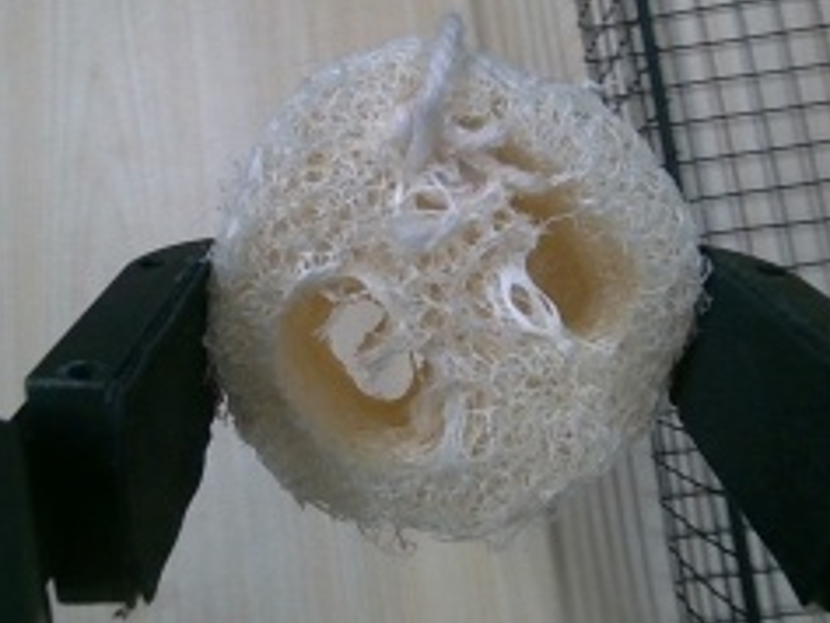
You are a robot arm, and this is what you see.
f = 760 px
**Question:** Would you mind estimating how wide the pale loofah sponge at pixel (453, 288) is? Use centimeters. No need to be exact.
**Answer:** 5 cm, roughly.

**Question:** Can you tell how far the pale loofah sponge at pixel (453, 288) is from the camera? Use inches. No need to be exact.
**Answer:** Looks like 3 in.

